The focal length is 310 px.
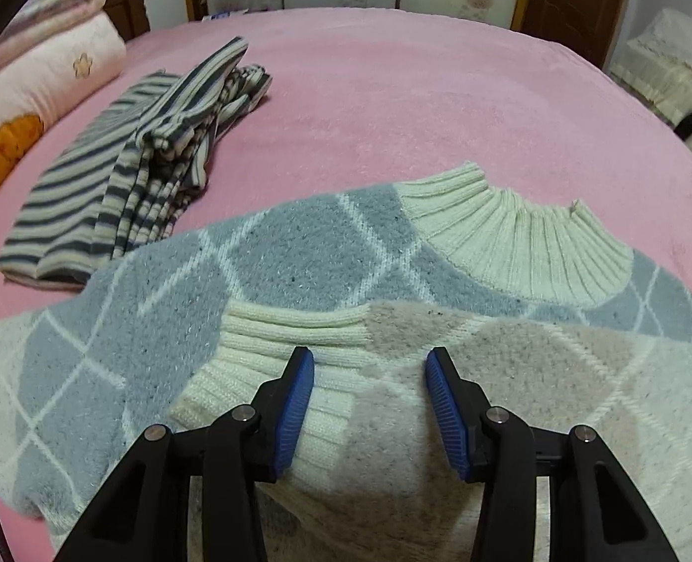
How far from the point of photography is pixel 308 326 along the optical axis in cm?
12.0

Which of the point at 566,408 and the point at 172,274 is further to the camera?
the point at 172,274

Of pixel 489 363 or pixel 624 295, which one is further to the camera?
pixel 624 295

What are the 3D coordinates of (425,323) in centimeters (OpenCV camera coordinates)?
(3.1, 1.7, 11.7)

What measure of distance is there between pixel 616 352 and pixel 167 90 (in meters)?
0.357

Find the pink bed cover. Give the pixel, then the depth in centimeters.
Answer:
(416,91), 27.7 centimeters

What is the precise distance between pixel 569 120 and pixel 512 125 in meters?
0.129

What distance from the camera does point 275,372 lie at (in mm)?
113

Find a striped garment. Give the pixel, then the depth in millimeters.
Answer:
[133, 175], 156 millimeters

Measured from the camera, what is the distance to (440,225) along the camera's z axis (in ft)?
0.494

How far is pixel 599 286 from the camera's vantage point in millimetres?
134

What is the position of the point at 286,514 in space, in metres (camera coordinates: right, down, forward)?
(-0.023, 0.084, 0.085)

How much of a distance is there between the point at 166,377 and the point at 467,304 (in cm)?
13.6

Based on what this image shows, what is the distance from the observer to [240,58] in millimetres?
224

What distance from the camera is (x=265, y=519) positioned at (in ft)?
0.275

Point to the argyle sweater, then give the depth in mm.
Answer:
[276, 249], 145 mm

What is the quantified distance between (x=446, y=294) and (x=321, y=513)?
4.11 inches

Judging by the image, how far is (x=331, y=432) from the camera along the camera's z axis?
0.332 ft

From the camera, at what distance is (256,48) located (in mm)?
445

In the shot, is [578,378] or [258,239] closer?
[578,378]

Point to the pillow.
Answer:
[43, 105]
